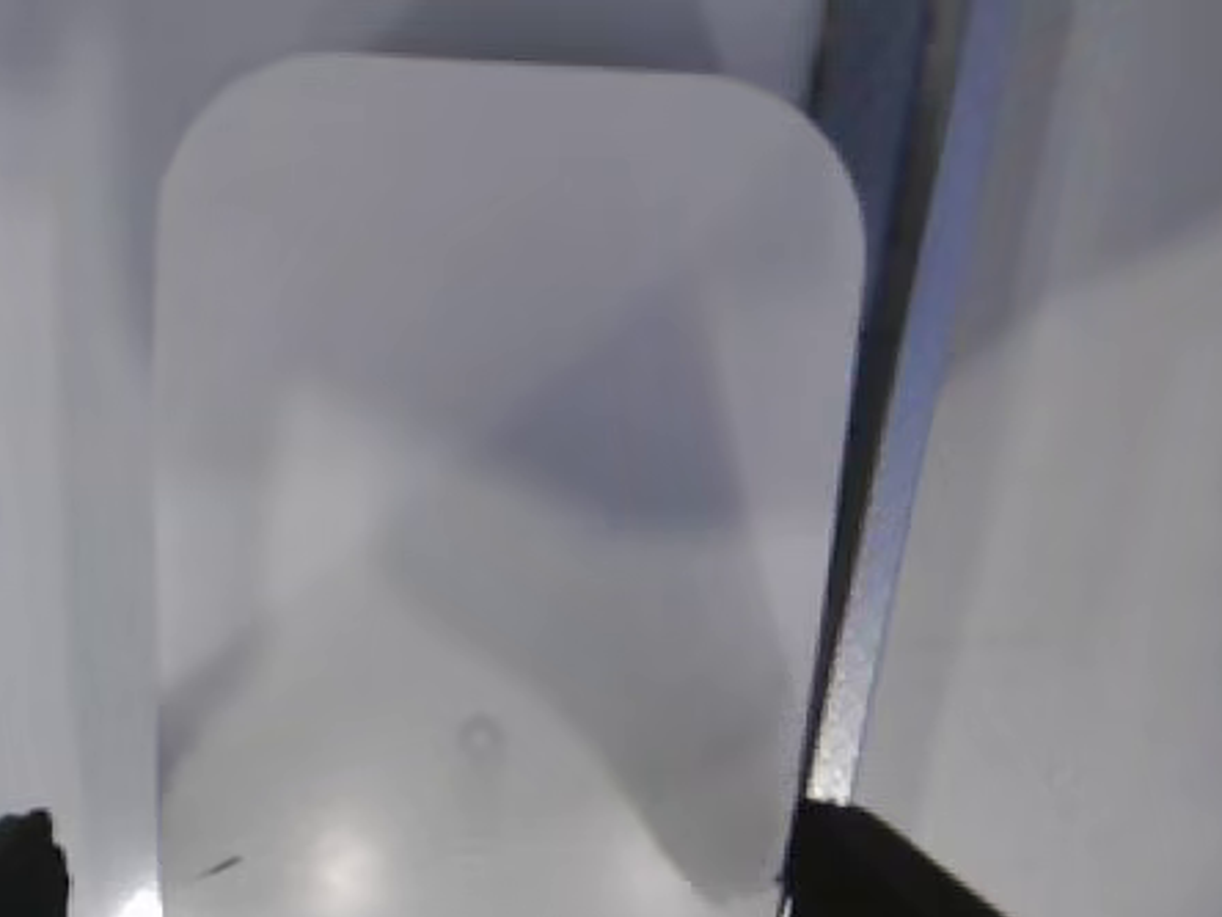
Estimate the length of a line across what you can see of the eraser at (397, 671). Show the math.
True span ≈ 6.0 cm
Endpoints: (160, 660), (808, 692)
Span in pixels = √((808 - 160)² + (692 - 660)²) = 649 px
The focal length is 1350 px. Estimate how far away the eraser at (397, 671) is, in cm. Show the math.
Depth = focal length × true span / span in pixels = 1350 × 6.0 / 649 = 12.5 cm
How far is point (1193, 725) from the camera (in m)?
0.173
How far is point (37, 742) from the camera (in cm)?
16.6
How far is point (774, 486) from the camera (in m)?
0.120
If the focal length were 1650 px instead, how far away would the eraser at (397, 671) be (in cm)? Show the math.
Depth = focal length × true span / span in pixels = 1650 × 6.0 / 649 = 15.3 cm
